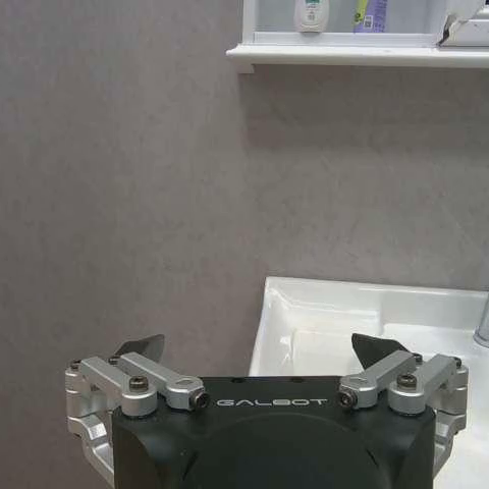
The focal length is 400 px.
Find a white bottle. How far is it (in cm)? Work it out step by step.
Pixel: (305, 14)
Endpoints: (294, 16), (328, 16)
Size in the image = 328 - 294 = 34 px
Real size ≈ 4.8 cm
Depth = focal length * real size / size in the image = 400 * 4.8 / 34 = 56.5 cm
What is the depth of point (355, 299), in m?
0.719
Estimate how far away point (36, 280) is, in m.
0.833
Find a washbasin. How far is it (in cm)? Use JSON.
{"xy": [310, 316], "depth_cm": 70.7}
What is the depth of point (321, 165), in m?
0.704
